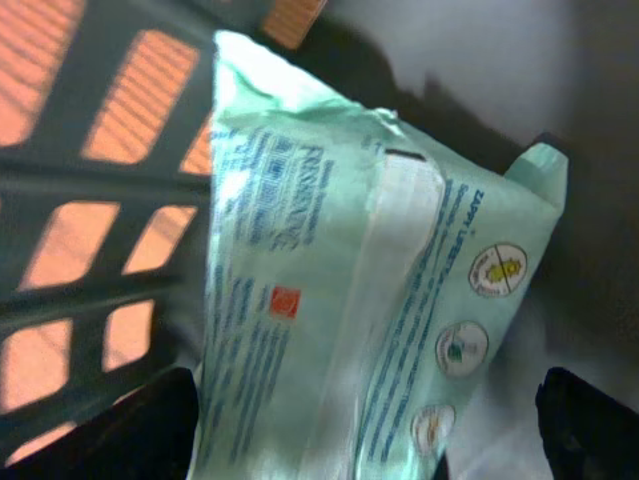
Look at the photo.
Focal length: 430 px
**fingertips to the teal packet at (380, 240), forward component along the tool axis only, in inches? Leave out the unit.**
0.2

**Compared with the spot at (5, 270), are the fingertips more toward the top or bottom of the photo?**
bottom

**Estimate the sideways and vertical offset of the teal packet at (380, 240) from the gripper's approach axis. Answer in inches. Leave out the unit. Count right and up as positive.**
[0.2, 1.4]

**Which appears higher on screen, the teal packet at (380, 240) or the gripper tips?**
the teal packet at (380, 240)

